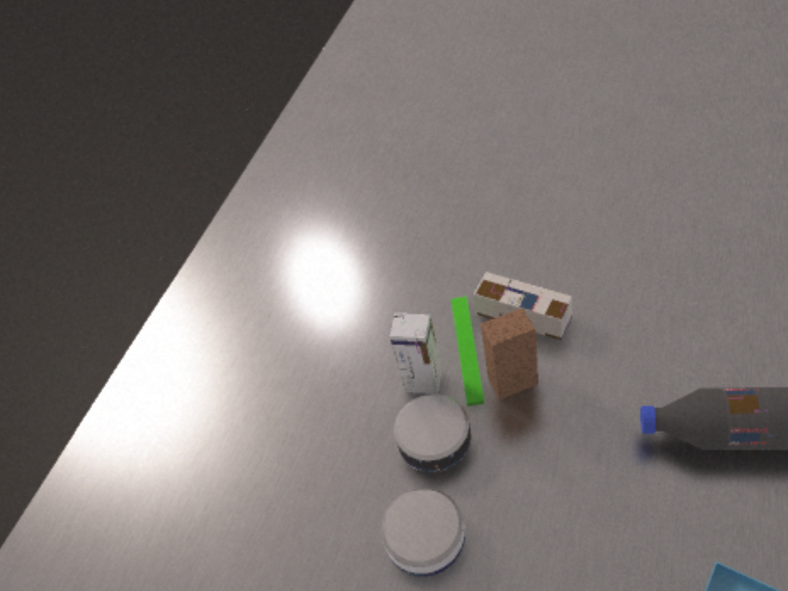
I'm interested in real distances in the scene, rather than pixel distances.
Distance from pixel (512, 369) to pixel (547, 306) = 10.8 cm
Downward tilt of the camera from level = 49 degrees
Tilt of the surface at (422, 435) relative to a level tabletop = 0 degrees
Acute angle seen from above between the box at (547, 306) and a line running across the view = 28 degrees
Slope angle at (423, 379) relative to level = 90 degrees
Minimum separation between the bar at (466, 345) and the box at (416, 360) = 2.4 cm
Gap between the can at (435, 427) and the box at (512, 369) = 4.7 cm
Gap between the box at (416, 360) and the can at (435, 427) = 1.9 cm
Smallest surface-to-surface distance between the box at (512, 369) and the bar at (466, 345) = 0.9 cm
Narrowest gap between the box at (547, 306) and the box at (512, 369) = 4.7 cm
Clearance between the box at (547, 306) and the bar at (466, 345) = 0.8 cm
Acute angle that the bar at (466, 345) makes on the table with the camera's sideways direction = 86 degrees
